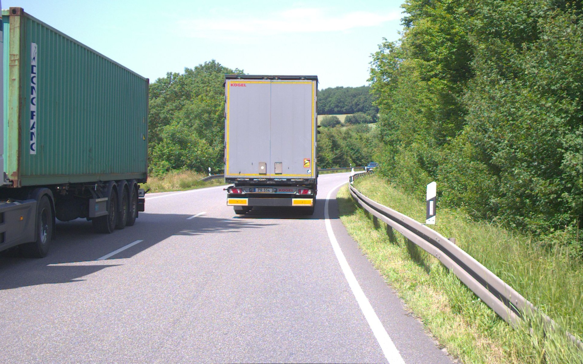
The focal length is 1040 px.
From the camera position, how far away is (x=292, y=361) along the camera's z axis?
26.6 feet

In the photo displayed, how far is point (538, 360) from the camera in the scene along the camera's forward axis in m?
7.11

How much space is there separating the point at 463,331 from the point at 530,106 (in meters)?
6.67

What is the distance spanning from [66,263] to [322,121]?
12917 mm

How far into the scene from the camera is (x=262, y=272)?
48.3 ft

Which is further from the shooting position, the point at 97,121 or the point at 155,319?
the point at 97,121

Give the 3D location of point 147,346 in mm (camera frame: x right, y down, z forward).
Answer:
(-1197, 1405, 8737)

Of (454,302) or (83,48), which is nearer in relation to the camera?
(454,302)

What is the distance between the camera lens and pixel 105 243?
19455mm

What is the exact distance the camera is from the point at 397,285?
13.0 metres

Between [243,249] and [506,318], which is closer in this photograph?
[506,318]

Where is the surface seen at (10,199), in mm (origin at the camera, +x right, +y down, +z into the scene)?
(-3917, 298, 14607)

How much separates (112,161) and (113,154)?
15 cm

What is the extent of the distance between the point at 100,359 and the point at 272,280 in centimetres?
581

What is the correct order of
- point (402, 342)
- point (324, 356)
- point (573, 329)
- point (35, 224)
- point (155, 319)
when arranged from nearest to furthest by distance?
1. point (573, 329)
2. point (324, 356)
3. point (402, 342)
4. point (155, 319)
5. point (35, 224)

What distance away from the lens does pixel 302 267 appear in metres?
15.5

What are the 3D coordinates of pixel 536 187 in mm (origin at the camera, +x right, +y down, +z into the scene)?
(3531, 136, 14880)

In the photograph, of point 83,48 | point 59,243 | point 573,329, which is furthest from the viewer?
point 83,48

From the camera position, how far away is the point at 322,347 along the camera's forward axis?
345 inches

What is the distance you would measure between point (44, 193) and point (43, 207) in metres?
1.55

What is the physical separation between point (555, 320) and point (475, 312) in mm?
2672

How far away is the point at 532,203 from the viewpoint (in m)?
16.7

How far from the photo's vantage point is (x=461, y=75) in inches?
1443
